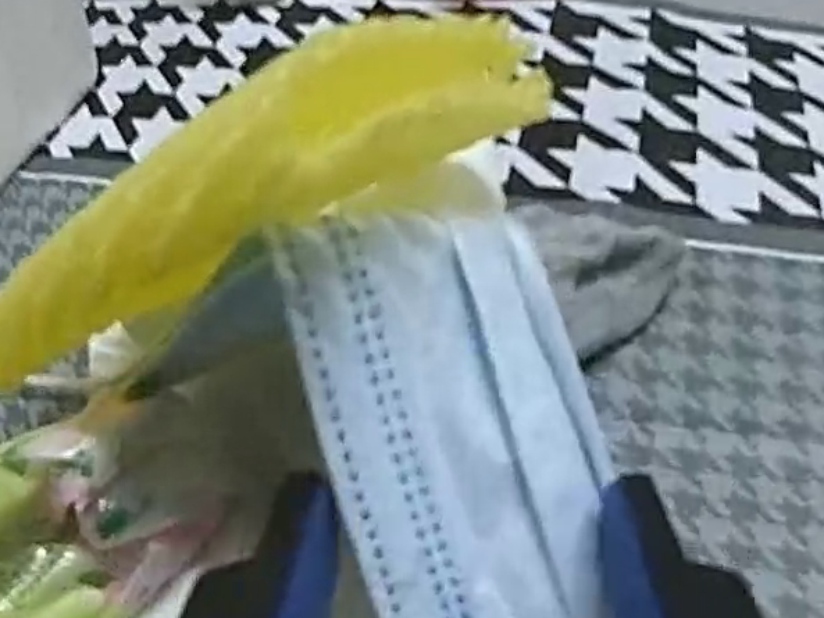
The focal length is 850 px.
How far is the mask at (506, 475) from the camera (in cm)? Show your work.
Physical size: about 4.1 cm
Edge pixels: (347, 529), (604, 443)
Size in the image = sqrt((604 - 347)^2 + (529 - 443)^2) = 271 px
Depth = focal length * physical size / size in the image = 850 * 4.1 / 271 = 12.9 cm
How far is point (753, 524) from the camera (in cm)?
15.9
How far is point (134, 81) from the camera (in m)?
0.298
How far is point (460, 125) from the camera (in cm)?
11.8
